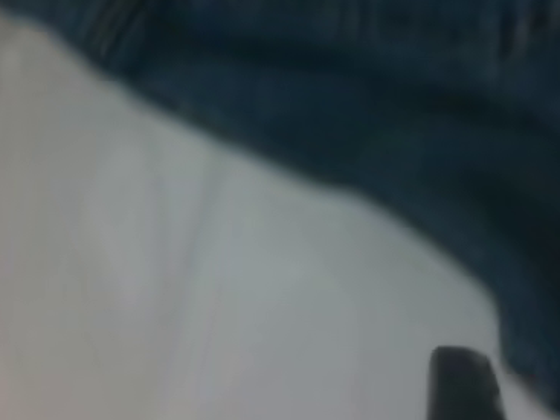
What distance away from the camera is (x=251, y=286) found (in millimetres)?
328

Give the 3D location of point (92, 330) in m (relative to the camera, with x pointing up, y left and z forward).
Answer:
(-0.047, 0.073, 0.372)

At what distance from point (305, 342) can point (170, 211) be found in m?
0.078

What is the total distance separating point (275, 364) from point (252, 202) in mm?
57

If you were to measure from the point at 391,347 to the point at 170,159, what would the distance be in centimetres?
11.5

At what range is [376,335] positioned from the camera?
29.8 cm

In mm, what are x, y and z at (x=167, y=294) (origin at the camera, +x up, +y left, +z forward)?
(-31, 42, 350)

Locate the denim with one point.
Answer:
(493, 49)

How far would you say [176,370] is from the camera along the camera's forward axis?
1.129ft

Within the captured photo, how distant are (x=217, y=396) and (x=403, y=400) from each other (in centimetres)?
7.3

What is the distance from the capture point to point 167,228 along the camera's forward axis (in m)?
0.353

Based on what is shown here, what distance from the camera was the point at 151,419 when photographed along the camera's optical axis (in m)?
0.349

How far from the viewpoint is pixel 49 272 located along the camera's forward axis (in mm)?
390

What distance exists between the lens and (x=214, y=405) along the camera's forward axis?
0.332 m

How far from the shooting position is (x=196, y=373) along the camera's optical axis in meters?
0.339
